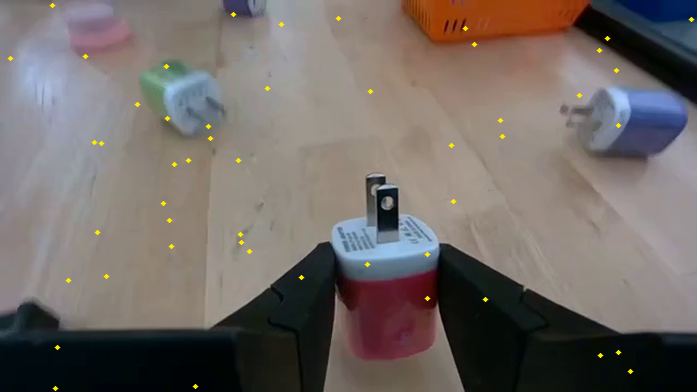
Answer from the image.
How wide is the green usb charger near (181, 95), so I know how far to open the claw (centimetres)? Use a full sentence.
The true width of the green usb charger near (181, 95) is 3.7 cm.
